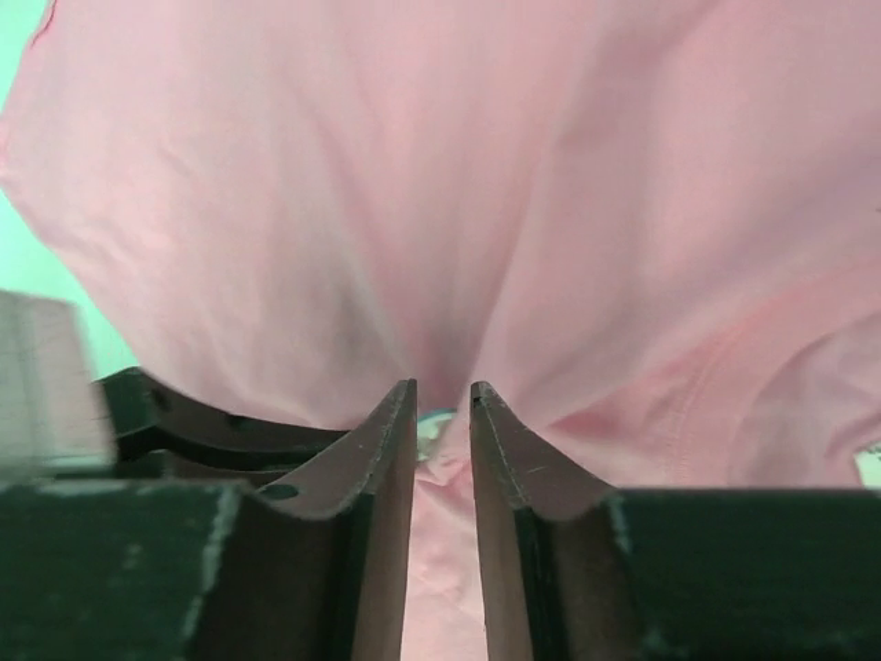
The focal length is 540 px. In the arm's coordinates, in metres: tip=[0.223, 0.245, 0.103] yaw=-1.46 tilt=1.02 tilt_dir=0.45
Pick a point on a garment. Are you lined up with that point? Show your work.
Garment: at (600, 210)
Spot straight below the gripper: (535, 382)
Gap right in the picture ≈ 0.027 m
Gap up in the picture ≈ 0.065 m
Picture right, in the arm's axes = (cos(yaw), sin(yaw)) = (cos(-1.46), sin(-1.46)) = (0.111, -0.994)
Picture up, in the arm's axes = (-sin(yaw), cos(yaw)) = (0.994, 0.111)
Move = gap right * picture right + gap up * picture up = 0.027 * (0.111, -0.994) + 0.065 * (0.994, 0.111) = (0.068, -0.020) m
New position = tip + move = (0.223, 0.245) + (0.068, -0.020) = (0.291, 0.225) m
Distance to move = sqrt(0.068^2 + (-0.020)^2) = 0.071 m
Lined up (within 0.02 m)? 0.071 >= 0.02, so no
